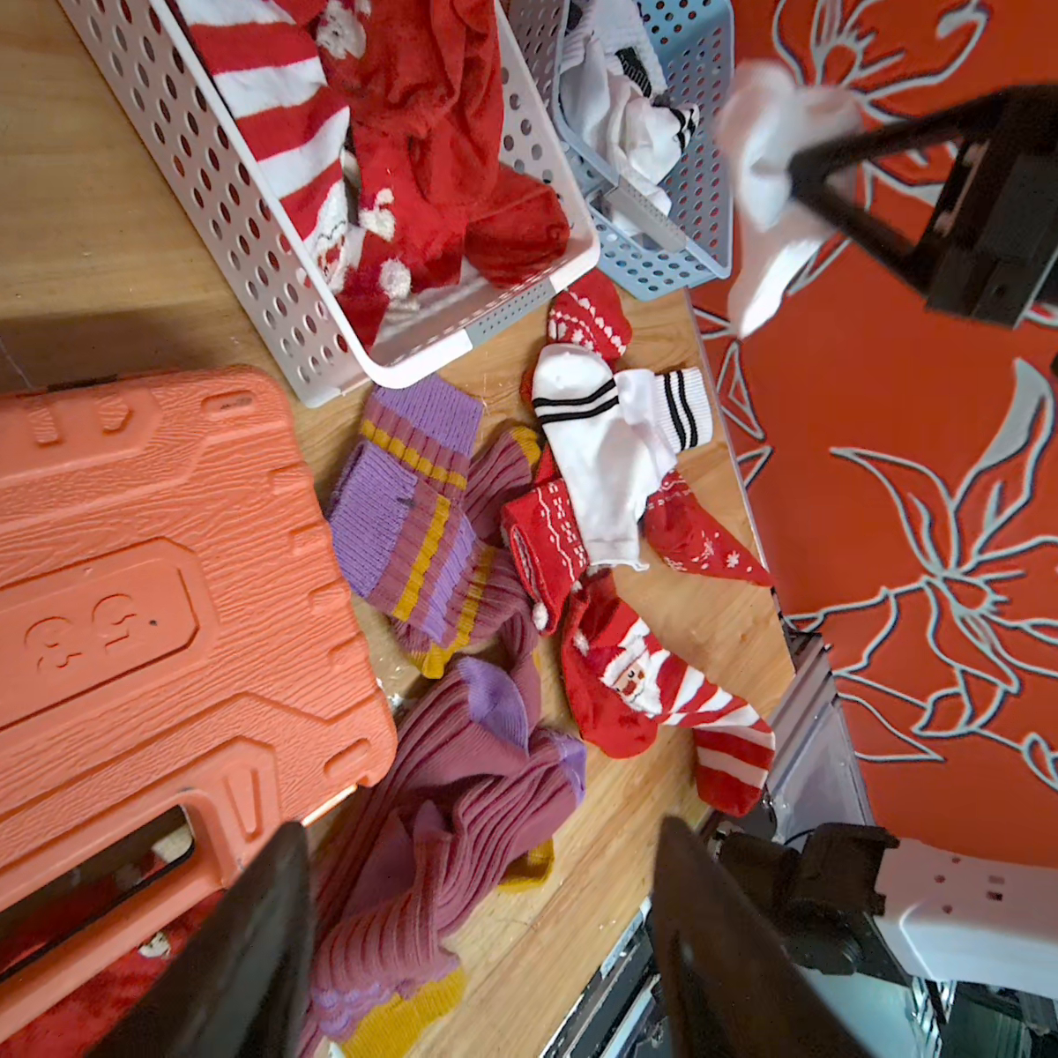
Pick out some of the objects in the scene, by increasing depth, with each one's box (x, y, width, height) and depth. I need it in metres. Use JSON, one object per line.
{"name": "white plastic basket", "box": [59, 0, 540, 406], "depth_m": 0.252}
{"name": "red striped sock", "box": [175, 0, 175, 268], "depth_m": 0.253}
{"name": "red sock", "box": [324, 0, 179, 209], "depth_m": 0.291}
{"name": "purple striped sock", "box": [328, 441, 91, 158], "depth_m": 0.334}
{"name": "red sock", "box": [331, 126, 136, 220], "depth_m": 0.342}
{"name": "purple striped sock", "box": [363, 376, 121, 125], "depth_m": 0.381}
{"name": "red sock", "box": [464, 166, 106, 121], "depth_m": 0.388}
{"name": "red sock", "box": [500, 465, 87, 170], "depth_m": 0.403}
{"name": "red sock", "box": [563, 572, 211, 244], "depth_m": 0.429}
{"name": "red sock", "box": [559, 575, 100, 184], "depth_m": 0.429}
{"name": "red sock", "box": [642, 472, 131, 114], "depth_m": 0.482}
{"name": "red sock", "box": [547, 270, 85, 96], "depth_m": 0.483}
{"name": "blue plastic basket", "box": [509, 0, 225, 300], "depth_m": 0.585}

